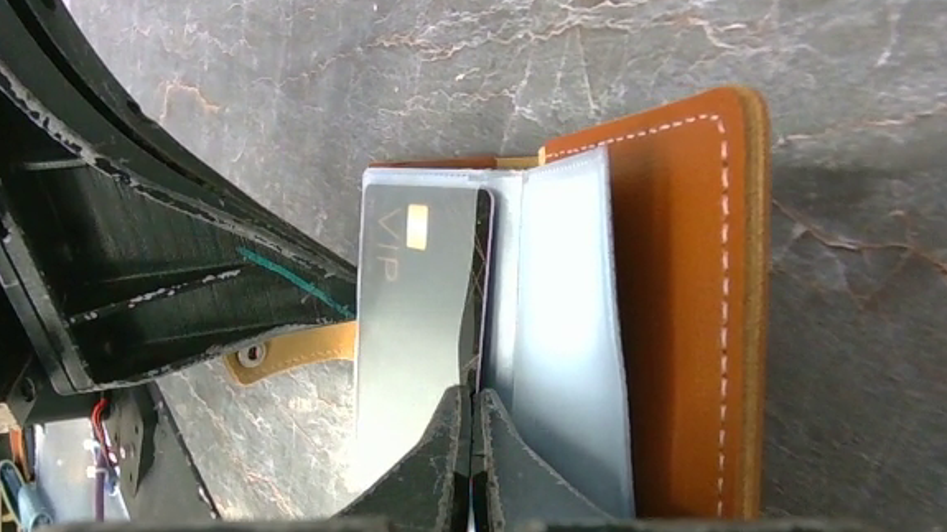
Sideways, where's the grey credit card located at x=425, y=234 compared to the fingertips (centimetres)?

left 1.1 centimetres

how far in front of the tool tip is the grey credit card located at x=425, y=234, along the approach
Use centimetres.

3.9 centimetres

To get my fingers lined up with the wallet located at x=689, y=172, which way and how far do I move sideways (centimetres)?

right 3.3 centimetres

